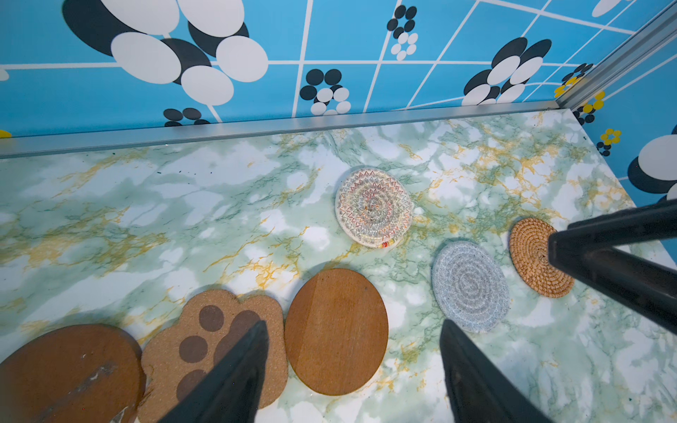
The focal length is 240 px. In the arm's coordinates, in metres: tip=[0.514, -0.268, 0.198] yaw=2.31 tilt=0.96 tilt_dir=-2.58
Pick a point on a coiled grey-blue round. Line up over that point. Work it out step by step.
Coiled grey-blue round: at (469, 279)
Where the gripper would land: (310, 328)
Error right in the picture ~ 0.199 m
Error up in the picture ~ 0.050 m
Picture right, in the arm's axes = (cos(yaw), sin(yaw)) = (cos(2.31), sin(2.31)) = (-0.674, 0.739)
Picture up, in the arm's axes = (-sin(yaw), cos(yaw)) = (-0.739, -0.674)
Move = error right * picture right + error up * picture up = 0.199 * (-0.674, 0.739) + 0.050 * (-0.739, -0.674) = (-0.171, 0.113) m
Goal = tip + move = (0.514, -0.268) + (-0.171, 0.113) = (0.343, -0.155) m
Length of the move = sqrt((-0.171)**2 + 0.113**2) = 0.205 m
Already lined up (within 0.02 m)? 0.205 >= 0.02, so no
